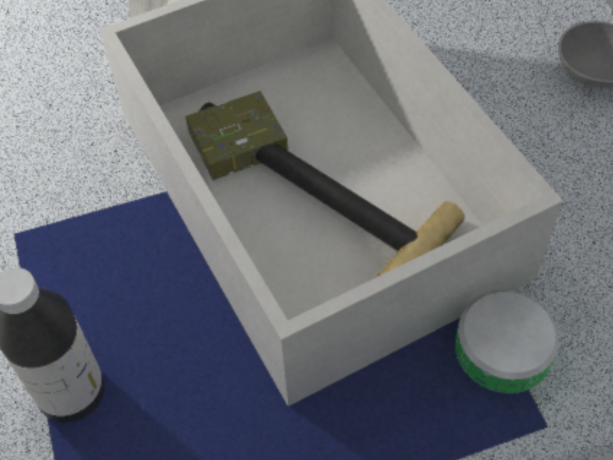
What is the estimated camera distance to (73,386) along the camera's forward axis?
72.5 centimetres

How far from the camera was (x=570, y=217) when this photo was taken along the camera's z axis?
34.36 inches

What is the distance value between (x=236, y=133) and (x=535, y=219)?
321 mm

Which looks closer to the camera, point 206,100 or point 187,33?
point 187,33

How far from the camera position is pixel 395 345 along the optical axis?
2.580ft

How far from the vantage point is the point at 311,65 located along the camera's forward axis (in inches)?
39.11

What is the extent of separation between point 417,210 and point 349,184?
2.88 inches

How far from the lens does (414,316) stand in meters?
0.760

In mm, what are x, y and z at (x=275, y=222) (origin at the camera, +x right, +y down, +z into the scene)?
(-30, -8, 875)

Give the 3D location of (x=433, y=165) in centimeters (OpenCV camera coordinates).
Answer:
(12.8, -6.5, 90.9)

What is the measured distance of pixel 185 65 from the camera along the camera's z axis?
0.940 m

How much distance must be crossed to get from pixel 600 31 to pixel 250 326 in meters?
0.526

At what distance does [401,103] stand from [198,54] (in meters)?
0.216

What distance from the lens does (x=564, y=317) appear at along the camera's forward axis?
81.1 centimetres

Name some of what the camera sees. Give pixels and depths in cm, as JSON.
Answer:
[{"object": "bottle", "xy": [45, 347], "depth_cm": 66.8}, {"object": "hammer", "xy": [363, 209], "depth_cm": 84.9}, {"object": "box", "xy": [234, 133], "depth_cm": 90.6}, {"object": "can", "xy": [506, 342], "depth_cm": 75.9}]

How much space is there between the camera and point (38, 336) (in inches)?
26.06
